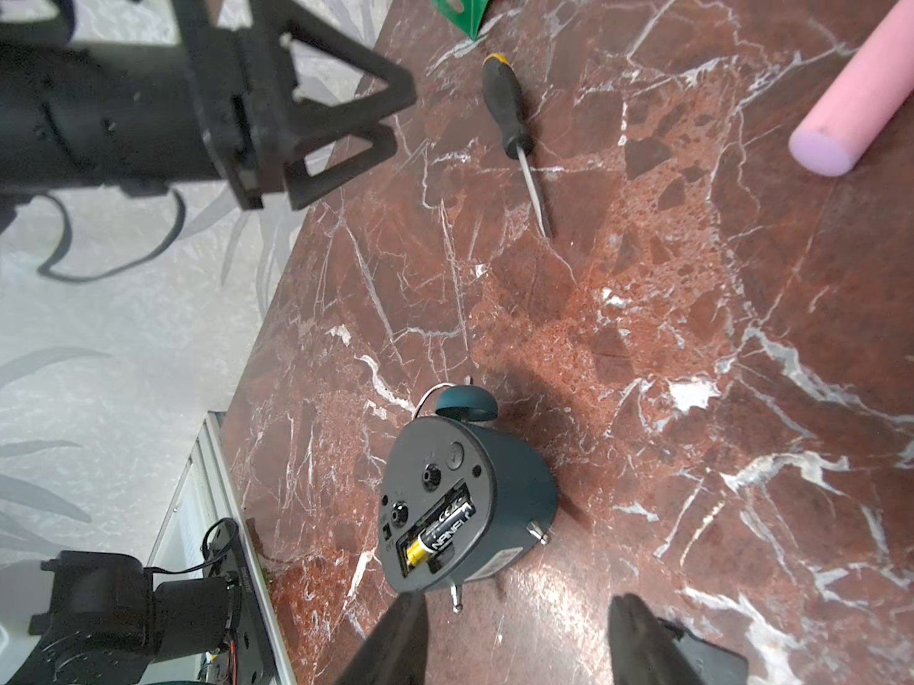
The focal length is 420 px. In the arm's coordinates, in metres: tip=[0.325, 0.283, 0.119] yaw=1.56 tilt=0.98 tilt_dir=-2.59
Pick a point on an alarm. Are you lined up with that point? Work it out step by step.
Alarm: at (498, 488)
Spot straight below the gripper: (680, 567)
Offset right in the picture: about -0.060 m
Offset up in the picture: about 0.030 m
Picture right, in the arm's axes = (cos(yaw), sin(yaw)) = (cos(1.56), sin(1.56)) = (0.011, 1.000)
Picture up, in the arm's axes = (-sin(yaw), cos(yaw)) = (-1.000, 0.011)
Move = offset right * picture right + offset up * picture up = -0.060 * (0.011, 1.000) + 0.030 * (-1.000, 0.011) = (-0.031, -0.060) m
Target = tip + move = (0.325, 0.283) + (-0.031, -0.060) = (0.294, 0.223) m
Length of the move = sqrt((-0.031)^2 + (-0.060)^2) = 0.068 m
Lined up (within 0.02 m)? 0.068 >= 0.02, so no
